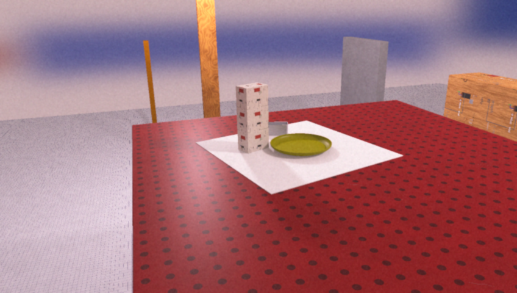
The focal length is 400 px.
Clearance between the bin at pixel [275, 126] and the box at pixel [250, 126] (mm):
78
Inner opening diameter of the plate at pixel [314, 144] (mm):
172
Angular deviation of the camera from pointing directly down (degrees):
71
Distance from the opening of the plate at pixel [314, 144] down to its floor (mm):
14
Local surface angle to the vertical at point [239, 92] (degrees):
0
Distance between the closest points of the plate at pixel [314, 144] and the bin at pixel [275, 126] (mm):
39
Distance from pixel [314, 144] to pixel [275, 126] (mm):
154
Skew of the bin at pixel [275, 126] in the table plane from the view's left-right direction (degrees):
2
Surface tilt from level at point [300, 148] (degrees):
0
